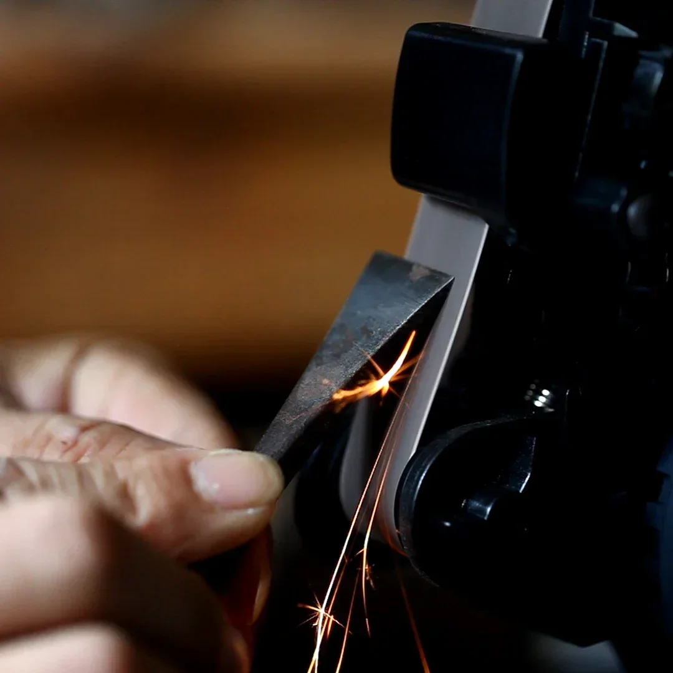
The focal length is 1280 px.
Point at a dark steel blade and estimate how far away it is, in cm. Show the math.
Location: (353, 349)
Opposite edges: (272, 456), (423, 267)
Apparent size = sqrt((423 - 272)^2 + (456 - 267)^2) = 242 px
Actual size ≈ 6.3 cm
Depth = focal length * actual size / apparent size = 1280 * 6.3 / 242 = 33.3 cm
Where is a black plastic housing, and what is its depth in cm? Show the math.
Location: (486, 119)
Opposite edges: (403, 45), (566, 192)
Apparent size = sqrt((566 - 403)^2 + (192 - 45)^2) = 219 px
Actual size ≈ 5.2 cm
Depth = focal length * actual size / apparent size = 1280 * 5.2 / 219 = 30.4 cm
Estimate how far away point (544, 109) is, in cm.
29.9
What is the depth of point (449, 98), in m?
0.308
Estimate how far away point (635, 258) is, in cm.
31.2
